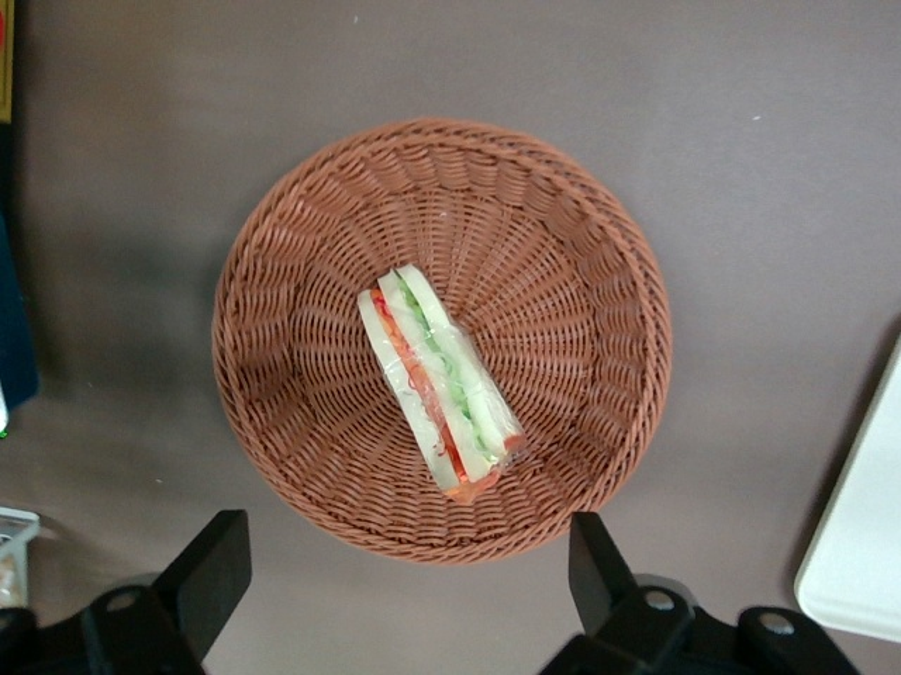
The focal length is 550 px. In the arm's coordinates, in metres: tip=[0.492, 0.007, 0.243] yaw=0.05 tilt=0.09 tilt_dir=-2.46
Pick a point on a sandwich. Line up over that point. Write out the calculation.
Sandwich: at (438, 381)
Spot straight below the gripper: (449, 379)
Error right in the image ~ -0.006 m
Error up in the image ~ -0.002 m
Image right, in the arm's axes = (cos(yaw), sin(yaw)) = (cos(0.05), sin(0.05)) = (0.999, 0.050)
Image up, in the arm's axes = (-sin(yaw), cos(yaw)) = (-0.050, 0.999)
Move = error right * image right + error up * image up = -0.006 * (0.999, 0.050) + (-0.002) * (-0.050, 0.999) = (-0.006, -0.002) m
Goal = tip + move = (0.492, 0.007) + (-0.006, -0.002) = (0.486, 0.005) m
Distance to move = sqrt((-0.006)**2 + (-0.002)**2) = 0.006 m
Lined up already (within 0.02 m)? 0.006 < 0.02, so yes
